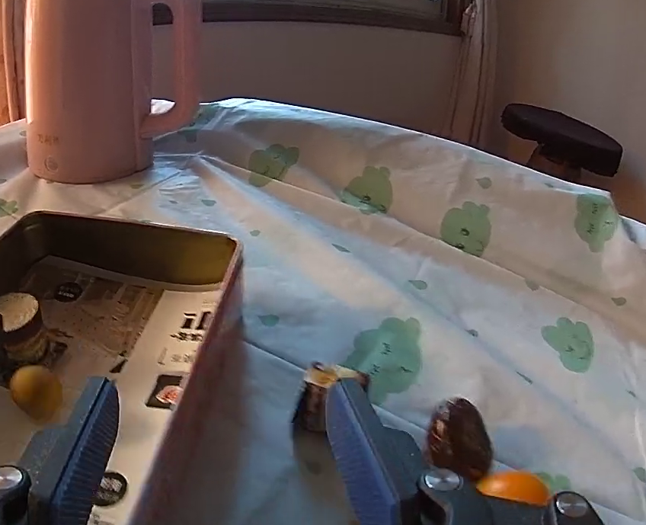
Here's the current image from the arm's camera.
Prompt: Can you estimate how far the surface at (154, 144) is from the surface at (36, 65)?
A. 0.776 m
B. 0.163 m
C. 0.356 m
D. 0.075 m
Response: B

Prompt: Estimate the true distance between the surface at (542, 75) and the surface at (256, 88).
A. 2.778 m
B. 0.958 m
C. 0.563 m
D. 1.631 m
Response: D

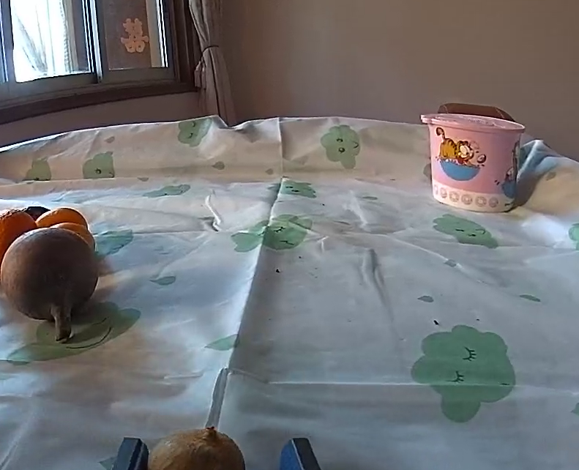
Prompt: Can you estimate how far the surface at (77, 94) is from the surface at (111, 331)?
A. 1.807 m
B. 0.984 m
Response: A

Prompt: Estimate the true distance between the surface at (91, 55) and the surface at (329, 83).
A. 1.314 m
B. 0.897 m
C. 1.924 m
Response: A

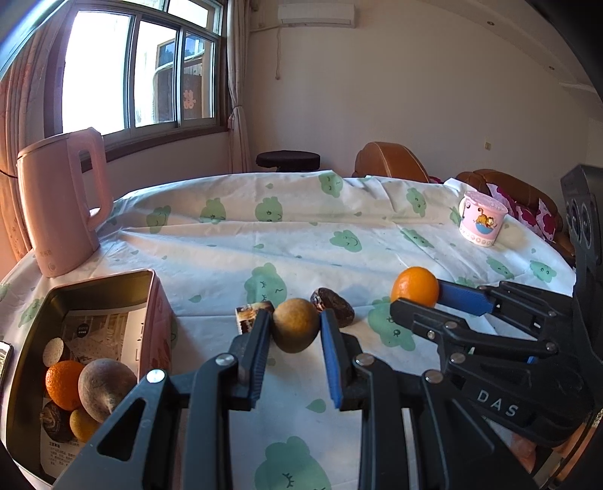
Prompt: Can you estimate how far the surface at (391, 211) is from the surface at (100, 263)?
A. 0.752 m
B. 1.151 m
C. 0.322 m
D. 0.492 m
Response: D

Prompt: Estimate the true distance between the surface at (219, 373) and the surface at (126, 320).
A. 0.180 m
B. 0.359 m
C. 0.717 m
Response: A

